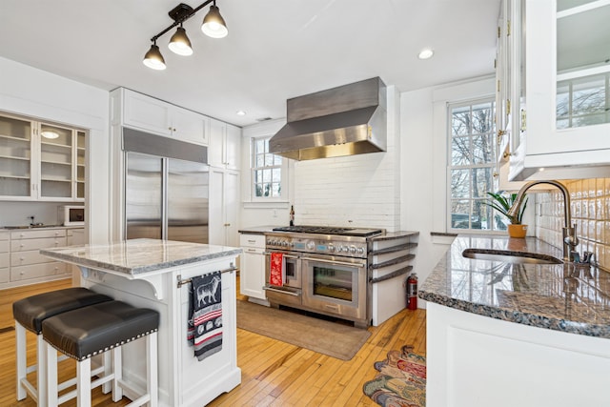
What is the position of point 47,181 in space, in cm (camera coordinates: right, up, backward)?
(-428, 36, -461)

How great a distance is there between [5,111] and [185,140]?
1779 millimetres

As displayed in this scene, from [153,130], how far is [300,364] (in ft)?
10.8

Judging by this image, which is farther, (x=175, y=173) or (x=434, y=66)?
(x=175, y=173)

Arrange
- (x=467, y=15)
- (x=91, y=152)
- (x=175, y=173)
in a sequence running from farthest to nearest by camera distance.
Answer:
1. (x=175, y=173)
2. (x=91, y=152)
3. (x=467, y=15)

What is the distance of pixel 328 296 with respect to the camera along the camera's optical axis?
2930mm

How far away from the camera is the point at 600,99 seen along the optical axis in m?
0.74

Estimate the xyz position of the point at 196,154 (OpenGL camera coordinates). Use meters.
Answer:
(-1.63, 0.73, -4.18)

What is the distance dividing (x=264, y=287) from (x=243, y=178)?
2287mm

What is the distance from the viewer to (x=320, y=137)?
293 centimetres

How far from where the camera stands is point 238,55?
105 inches

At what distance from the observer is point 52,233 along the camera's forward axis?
4.46 meters

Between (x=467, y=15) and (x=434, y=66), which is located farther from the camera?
(x=434, y=66)

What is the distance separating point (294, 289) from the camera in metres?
3.11

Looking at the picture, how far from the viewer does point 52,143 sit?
15.1ft

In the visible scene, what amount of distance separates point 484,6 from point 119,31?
9.27 feet

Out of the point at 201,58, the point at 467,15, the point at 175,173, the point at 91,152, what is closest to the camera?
the point at 467,15

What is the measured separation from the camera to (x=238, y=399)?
1763 mm

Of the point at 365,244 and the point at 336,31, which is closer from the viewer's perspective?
the point at 336,31

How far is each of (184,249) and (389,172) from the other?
7.89ft

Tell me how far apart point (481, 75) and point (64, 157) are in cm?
633

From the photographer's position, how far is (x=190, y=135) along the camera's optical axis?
411cm

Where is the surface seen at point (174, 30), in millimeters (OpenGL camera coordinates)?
(-1061, 1415, -2264)
